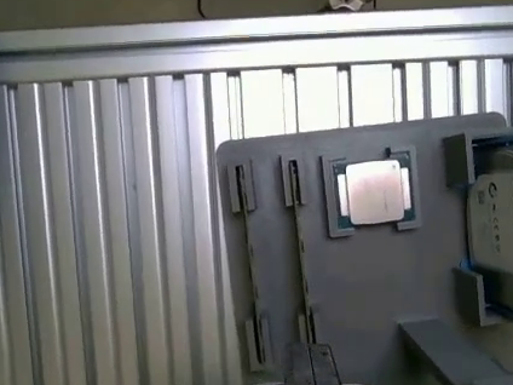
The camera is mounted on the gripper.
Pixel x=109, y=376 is zero millimetres above the tabletop.
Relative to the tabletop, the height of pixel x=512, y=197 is seventy-six millimetres.
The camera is three hundred fifty millimetres above the tabletop.
